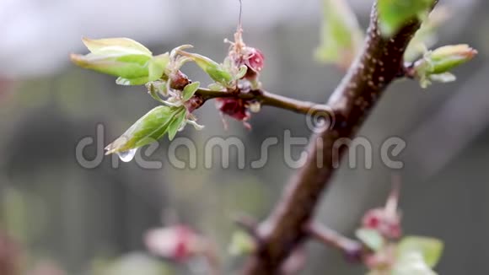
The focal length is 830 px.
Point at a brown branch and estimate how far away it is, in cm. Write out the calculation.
Pixel: (266, 100)
Endpoints: (197, 90), (329, 109)
Size in pixels = √((329 - 197)² + (109 - 90)²) = 133 px
True size ≈ 2.4 cm
Depth = focal length × true size / size in pixels = 830 × 2.4 / 133 = 15.0 cm
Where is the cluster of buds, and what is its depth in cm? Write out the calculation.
Pixel: (441, 63)
Endpoints: (411, 76), (474, 49)
Size in pixels = √((474 - 411)² + (76 - 49)²) = 69 px
True size ≈ 1.3 cm
Depth = focal length × true size / size in pixels = 830 × 1.3 / 69 = 15.6 cm
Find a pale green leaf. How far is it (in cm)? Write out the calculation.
Pixel: (115, 64)
Endpoints: (72, 60), (147, 67)
Size in pixels = √((147 - 72)² + (67 - 60)²) = 75 px
True size ≈ 1.2 cm
Depth = focal length × true size / size in pixels = 830 × 1.2 / 75 = 13.3 cm
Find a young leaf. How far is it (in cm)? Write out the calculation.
Pixel: (122, 60)
Endpoints: (72, 54), (164, 68)
Size in pixels = √((164 - 72)² + (68 - 54)²) = 93 px
True size ≈ 1.5 cm
Depth = focal length × true size / size in pixels = 830 × 1.5 / 93 = 13.4 cm
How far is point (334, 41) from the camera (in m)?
0.203
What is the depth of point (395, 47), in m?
0.149
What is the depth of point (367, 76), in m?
0.158
